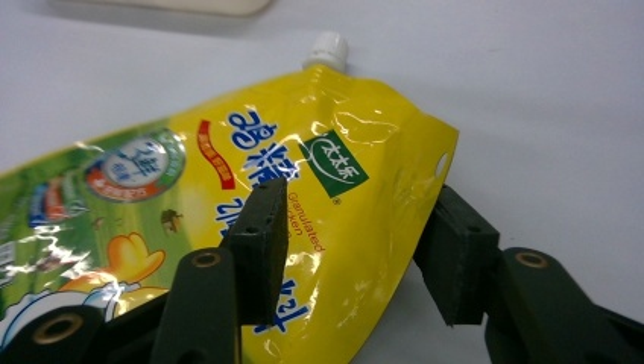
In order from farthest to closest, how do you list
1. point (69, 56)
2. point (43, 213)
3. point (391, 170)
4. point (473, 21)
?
point (69, 56), point (473, 21), point (43, 213), point (391, 170)

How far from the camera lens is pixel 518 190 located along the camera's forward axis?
140 mm

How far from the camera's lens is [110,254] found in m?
0.13

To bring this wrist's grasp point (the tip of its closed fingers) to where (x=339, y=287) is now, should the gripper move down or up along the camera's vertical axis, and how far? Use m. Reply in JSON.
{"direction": "down", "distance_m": 0.033}

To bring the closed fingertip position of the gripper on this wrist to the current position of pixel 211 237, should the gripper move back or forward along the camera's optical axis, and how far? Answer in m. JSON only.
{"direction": "forward", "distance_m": 0.024}

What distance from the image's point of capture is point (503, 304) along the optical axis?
2.63 inches

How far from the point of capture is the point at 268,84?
170 mm

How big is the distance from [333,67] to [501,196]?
9.8 cm

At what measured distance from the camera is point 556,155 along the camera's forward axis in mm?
144

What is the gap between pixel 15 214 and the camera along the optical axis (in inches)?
5.52

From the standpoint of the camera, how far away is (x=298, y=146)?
0.15 meters

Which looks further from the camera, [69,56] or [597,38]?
[69,56]

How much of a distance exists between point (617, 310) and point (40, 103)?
31.4cm

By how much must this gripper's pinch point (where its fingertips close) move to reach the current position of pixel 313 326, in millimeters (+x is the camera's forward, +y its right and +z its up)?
(5, -12, -45)

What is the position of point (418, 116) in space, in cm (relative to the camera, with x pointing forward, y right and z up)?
(13.5, 4.0, 2.7)

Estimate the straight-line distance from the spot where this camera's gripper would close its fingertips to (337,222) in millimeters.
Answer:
24

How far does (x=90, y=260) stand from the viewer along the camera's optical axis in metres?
0.13

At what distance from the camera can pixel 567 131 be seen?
0.488 feet

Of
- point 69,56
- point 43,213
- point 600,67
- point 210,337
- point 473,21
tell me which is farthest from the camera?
point 69,56

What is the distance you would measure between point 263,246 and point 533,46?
182 millimetres

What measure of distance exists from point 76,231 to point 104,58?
14.5cm

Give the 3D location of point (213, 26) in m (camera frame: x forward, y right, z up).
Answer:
(0.220, -0.072, 0.104)

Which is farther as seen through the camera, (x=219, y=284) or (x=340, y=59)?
(x=340, y=59)

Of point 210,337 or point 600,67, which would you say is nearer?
point 210,337

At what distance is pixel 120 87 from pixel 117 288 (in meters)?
0.14

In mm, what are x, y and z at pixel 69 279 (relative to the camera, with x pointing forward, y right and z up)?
(124, -95, -37)

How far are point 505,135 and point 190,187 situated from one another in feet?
0.47
